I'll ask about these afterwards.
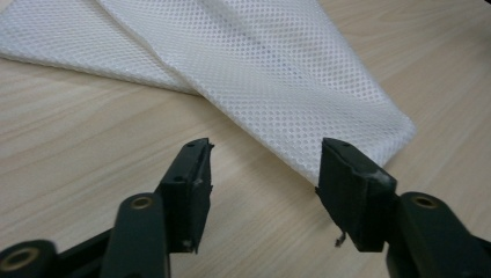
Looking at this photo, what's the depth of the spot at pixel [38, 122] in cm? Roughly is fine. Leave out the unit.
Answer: 14
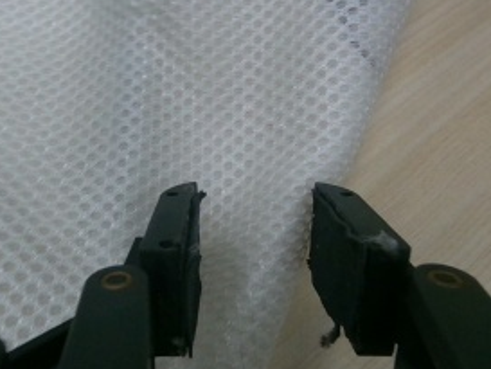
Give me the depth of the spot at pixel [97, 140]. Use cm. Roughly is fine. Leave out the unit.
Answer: 11
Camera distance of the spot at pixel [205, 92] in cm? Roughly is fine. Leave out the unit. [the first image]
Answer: 18
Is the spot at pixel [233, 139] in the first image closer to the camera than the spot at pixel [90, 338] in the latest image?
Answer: Nope.
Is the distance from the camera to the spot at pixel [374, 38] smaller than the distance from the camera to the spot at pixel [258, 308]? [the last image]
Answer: Nope.
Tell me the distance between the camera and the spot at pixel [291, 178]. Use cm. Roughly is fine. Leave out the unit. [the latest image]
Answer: 11
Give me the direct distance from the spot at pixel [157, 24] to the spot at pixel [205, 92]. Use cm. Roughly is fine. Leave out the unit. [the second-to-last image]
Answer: 9
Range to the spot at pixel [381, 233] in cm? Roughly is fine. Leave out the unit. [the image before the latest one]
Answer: 7
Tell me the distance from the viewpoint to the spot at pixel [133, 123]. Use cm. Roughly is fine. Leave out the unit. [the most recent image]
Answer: 12
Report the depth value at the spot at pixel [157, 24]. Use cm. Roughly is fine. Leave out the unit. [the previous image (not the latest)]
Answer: 21
